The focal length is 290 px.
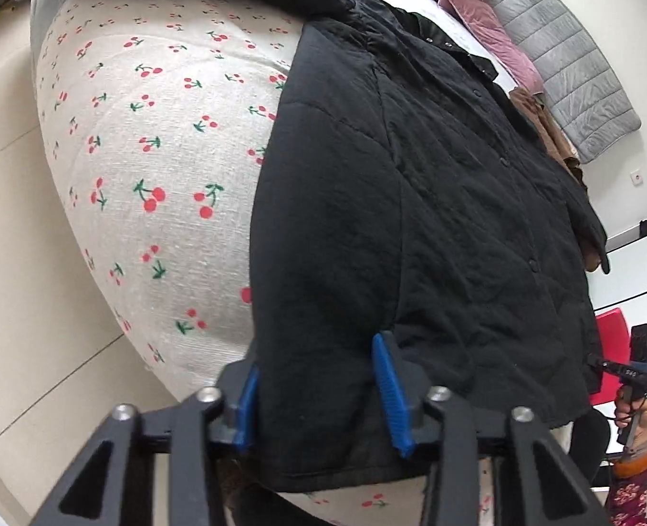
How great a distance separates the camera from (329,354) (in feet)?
0.33

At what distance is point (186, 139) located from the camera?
11.3 cm

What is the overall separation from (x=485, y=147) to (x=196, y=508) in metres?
0.37

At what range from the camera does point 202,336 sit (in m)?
0.11

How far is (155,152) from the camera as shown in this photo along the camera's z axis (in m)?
0.11

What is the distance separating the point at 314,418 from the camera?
8.7cm

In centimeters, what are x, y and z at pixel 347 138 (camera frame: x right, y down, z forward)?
(1.2, -6.4, 14.2)

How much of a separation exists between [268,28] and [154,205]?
0.22 m

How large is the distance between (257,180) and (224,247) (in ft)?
0.11

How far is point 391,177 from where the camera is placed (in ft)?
0.49

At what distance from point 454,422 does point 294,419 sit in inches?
1.95

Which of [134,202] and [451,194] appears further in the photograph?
[451,194]

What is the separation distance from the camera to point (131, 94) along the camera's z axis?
108 mm

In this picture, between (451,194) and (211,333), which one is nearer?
(211,333)

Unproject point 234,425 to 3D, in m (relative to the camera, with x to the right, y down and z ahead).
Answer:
(-0.022, 0.040, 0.063)

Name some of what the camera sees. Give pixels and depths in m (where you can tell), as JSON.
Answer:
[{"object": "brown garment", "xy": [547, 128], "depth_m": 0.625}, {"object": "pink cloth", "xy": [485, 18]}, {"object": "white cherry-print cover", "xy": [152, 156], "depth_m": 0.105}, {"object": "black padded jacket", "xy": [429, 204]}]

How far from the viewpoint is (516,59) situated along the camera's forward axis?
916 millimetres

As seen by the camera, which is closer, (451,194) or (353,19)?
(451,194)
